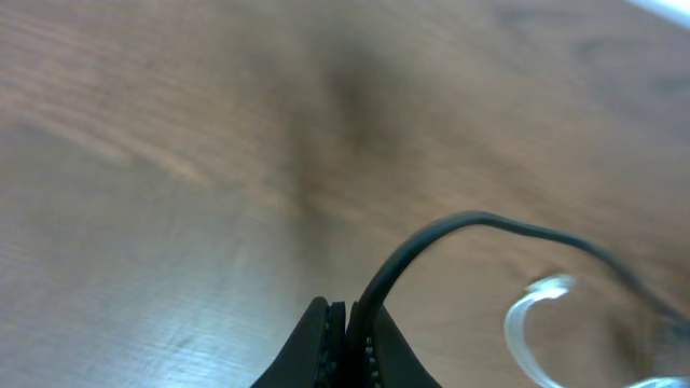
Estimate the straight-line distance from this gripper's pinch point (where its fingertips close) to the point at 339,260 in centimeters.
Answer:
17.6

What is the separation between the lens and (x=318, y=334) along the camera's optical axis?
2.84 inches

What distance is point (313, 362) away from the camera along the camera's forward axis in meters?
0.06

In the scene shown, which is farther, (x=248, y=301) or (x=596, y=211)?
(x=596, y=211)

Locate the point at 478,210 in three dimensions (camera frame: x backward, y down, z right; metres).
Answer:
(-0.305, 0.014, 0.114)

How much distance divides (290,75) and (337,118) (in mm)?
52

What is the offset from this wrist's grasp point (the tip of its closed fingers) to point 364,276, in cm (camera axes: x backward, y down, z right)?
(-17.7, 3.0, 1.4)

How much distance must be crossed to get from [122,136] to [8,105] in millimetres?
75

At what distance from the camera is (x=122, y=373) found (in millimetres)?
226

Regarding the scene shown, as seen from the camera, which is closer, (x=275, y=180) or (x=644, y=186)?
(x=275, y=180)

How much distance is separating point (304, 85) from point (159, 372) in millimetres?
235

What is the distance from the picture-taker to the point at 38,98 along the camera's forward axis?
246mm

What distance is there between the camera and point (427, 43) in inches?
12.79

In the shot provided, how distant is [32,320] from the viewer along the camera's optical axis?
0.726ft

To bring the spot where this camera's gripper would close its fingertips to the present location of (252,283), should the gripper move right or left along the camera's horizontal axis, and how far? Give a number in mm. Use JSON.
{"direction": "left", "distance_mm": 68}

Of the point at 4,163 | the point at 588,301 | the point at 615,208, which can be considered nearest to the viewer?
the point at 4,163

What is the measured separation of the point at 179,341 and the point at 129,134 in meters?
0.15

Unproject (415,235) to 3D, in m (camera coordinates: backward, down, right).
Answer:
(-0.288, 0.033, 0.056)

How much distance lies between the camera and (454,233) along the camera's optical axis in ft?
0.97

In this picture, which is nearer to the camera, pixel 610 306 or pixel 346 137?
pixel 346 137

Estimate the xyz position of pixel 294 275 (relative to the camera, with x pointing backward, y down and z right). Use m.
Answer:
(-0.261, 0.060, -0.039)

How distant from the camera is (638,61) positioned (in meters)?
0.38

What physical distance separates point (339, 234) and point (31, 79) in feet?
0.81

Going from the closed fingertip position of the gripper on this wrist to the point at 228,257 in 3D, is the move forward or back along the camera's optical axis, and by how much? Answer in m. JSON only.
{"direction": "forward", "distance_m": 0.159}

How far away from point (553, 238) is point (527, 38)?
20.2cm

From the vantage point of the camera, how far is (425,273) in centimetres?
28.4

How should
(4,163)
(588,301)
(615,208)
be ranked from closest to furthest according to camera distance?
(4,163), (588,301), (615,208)
